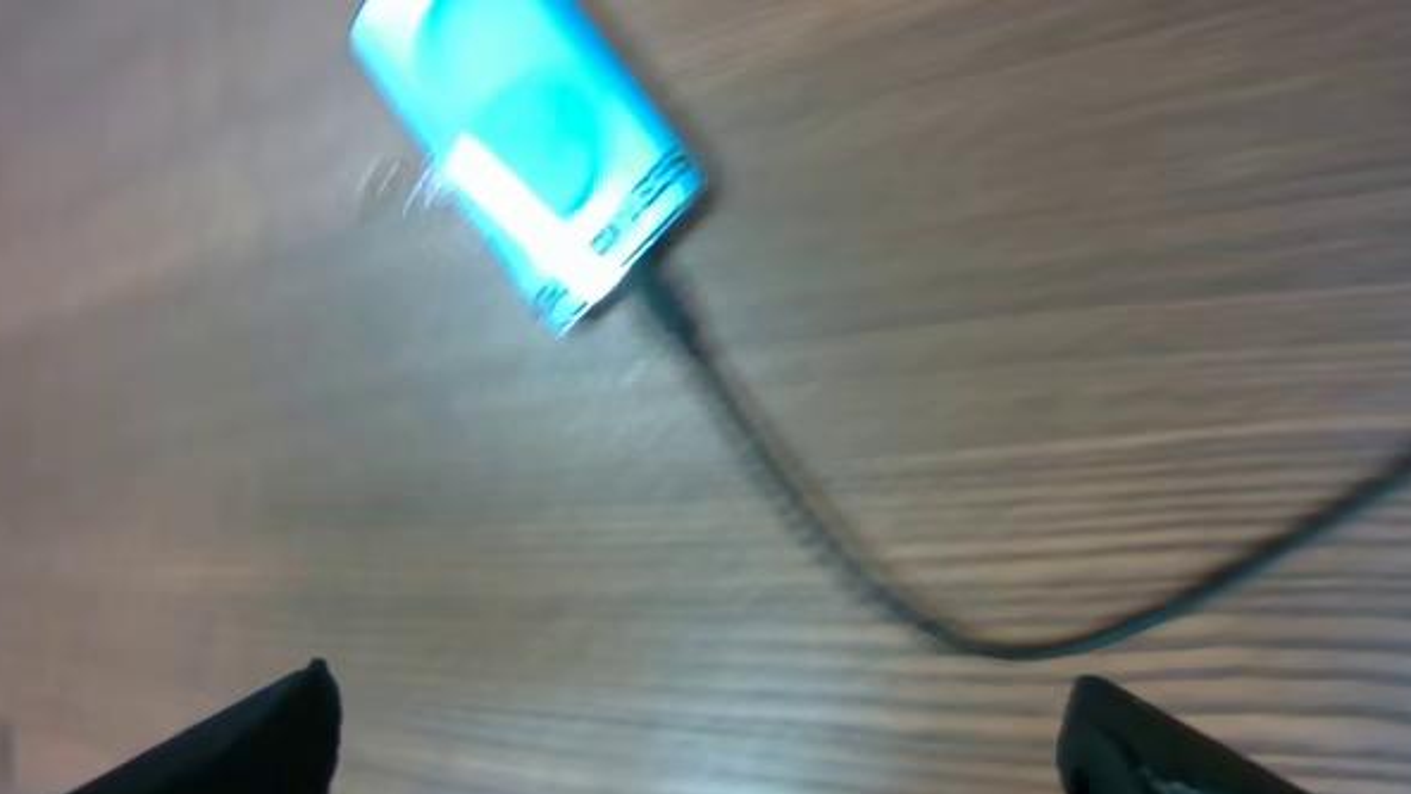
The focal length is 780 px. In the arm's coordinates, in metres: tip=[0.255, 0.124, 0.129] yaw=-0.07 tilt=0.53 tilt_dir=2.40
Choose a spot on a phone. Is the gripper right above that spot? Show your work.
Phone: pixel (568, 168)
Spot straight below the gripper: (904, 501)
Offset right in the picture ≈ -0.109 m
Offset up in the picture ≈ 0.101 m
Picture right, in the arm's axes = (cos(yaw), sin(yaw)) = (cos(-0.07), sin(-0.07)) = (0.998, -0.070)
Picture up, in the arm's axes = (-sin(yaw), cos(yaw)) = (0.070, 0.998)
Move = offset right * picture right + offset up * picture up = -0.109 * (0.998, -0.070) + 0.101 * (0.070, 0.998) = (-0.102, 0.108) m
New position = tip + move = (0.255, 0.124) + (-0.102, 0.108) = (0.153, 0.232) m
Distance to move = sqrt((-0.102)^2 + 0.108^2) = 0.149 m
Lined up (within 0.02 m)? 0.149 >= 0.02, so no
